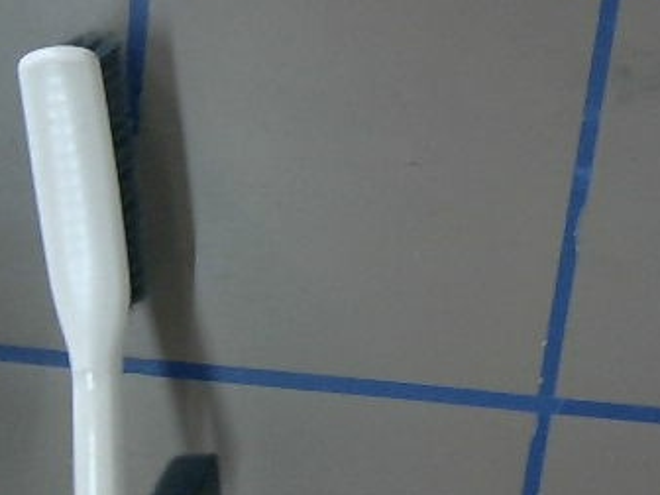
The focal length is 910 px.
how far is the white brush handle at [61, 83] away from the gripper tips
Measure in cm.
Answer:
32.8
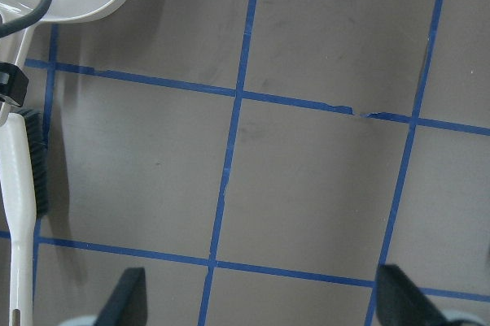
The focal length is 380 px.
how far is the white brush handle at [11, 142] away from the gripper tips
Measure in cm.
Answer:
39.3
